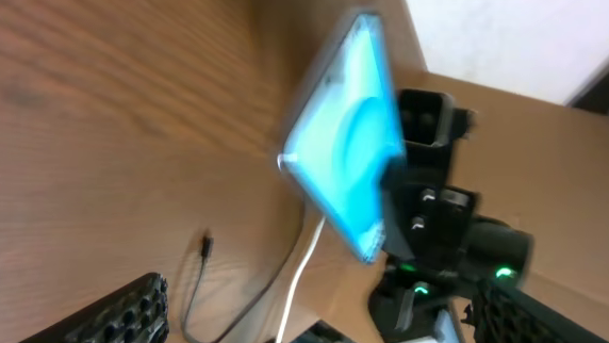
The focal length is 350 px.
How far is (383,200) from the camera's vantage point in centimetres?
18.5

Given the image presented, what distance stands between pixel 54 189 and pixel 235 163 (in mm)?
186

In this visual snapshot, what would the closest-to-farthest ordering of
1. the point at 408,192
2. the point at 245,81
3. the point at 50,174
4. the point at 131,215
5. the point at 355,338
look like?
1. the point at 408,192
2. the point at 50,174
3. the point at 131,215
4. the point at 245,81
5. the point at 355,338

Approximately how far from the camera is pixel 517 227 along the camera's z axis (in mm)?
876

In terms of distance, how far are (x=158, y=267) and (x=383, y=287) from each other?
0.747ft

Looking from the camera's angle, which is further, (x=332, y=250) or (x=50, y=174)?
(x=332, y=250)

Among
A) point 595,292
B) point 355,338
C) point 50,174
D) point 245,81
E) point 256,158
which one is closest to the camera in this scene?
point 50,174

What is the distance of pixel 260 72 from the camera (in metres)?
0.376

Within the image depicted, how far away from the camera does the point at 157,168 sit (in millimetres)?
309

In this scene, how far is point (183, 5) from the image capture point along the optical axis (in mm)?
269

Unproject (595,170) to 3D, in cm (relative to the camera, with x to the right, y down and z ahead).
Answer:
(71.3, -0.1, 80.8)

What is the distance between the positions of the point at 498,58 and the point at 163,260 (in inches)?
30.32

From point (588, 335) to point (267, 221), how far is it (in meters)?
0.476

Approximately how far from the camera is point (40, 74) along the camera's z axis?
209mm

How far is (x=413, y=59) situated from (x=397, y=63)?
0.123m

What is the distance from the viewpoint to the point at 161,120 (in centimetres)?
29.3

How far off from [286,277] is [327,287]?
1.037 ft

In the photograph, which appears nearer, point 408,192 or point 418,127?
point 408,192

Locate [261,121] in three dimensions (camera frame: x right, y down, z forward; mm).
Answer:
(-50, -59, 413)

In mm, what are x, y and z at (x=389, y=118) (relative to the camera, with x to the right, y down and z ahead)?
(41, -25, 165)

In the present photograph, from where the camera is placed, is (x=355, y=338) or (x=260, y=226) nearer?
(x=260, y=226)

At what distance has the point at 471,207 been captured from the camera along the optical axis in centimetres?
23.6

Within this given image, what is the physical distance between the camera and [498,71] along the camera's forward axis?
821 millimetres
